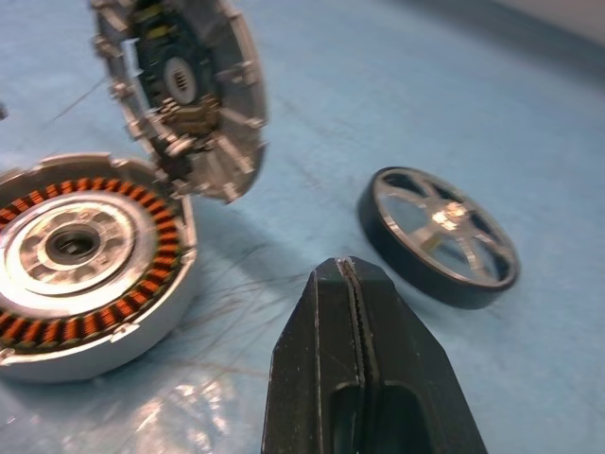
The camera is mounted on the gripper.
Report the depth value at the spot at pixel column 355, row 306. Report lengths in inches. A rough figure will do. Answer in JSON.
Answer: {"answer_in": 3}
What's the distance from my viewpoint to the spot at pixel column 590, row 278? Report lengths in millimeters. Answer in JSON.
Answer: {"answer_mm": 249}
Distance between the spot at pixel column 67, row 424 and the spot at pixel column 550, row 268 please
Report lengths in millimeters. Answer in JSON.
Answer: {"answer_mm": 282}
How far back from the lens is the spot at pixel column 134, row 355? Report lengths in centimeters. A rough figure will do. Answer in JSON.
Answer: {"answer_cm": 14}
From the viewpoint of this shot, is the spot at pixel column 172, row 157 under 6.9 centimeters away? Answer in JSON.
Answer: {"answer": false}
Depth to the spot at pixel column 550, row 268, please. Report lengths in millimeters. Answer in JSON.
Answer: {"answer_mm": 247}
